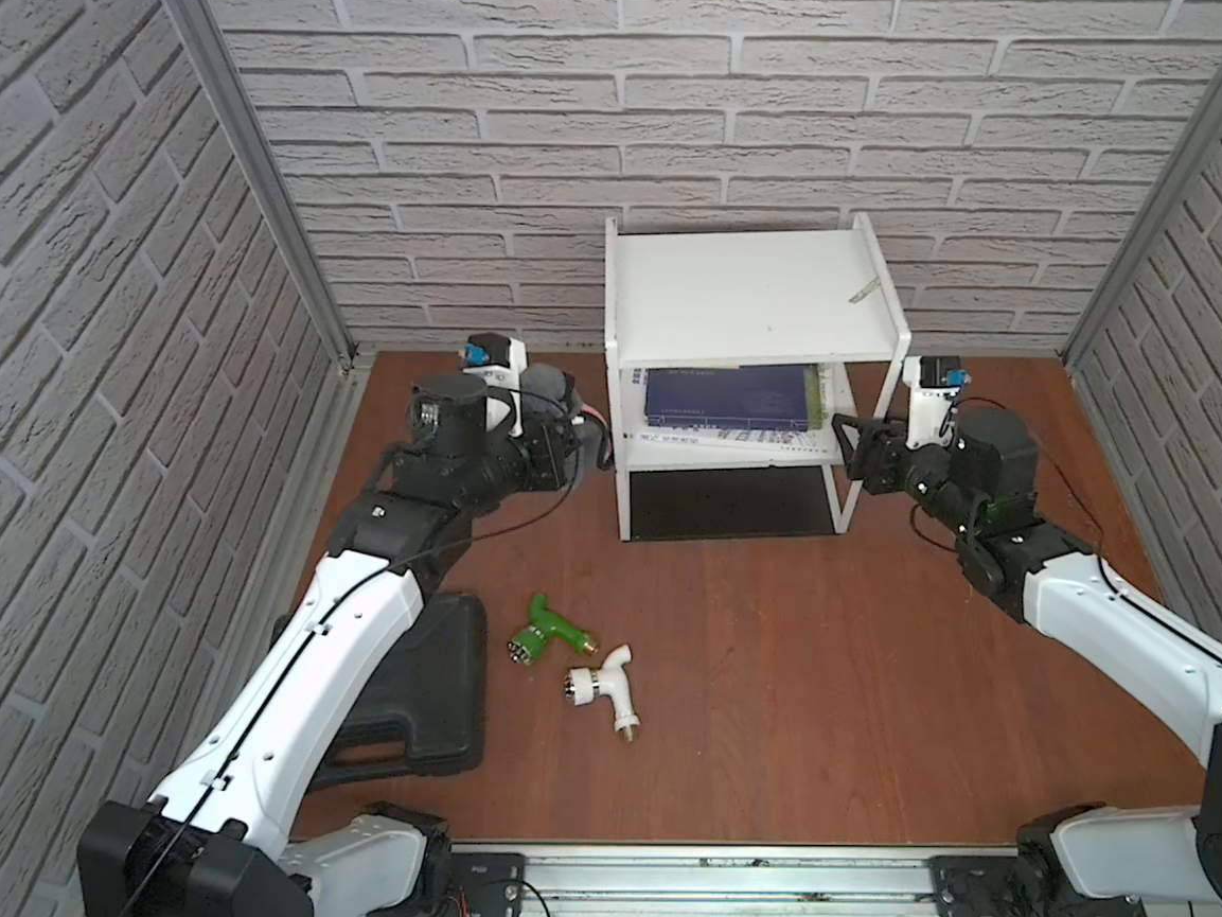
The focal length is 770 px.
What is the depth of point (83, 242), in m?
0.70
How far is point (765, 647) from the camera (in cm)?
92.3
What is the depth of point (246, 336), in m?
0.99
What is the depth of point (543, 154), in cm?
100.2
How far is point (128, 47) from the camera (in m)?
0.77
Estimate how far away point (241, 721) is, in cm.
43.6
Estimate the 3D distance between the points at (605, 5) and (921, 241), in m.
0.54
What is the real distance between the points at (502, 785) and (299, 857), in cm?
32.5
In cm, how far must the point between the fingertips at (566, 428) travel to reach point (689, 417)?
15.8
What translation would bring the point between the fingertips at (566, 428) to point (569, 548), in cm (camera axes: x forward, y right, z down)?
21.6, -2.5, 15.7
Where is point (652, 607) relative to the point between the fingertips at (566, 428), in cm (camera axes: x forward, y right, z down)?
17.1, 8.3, 22.3
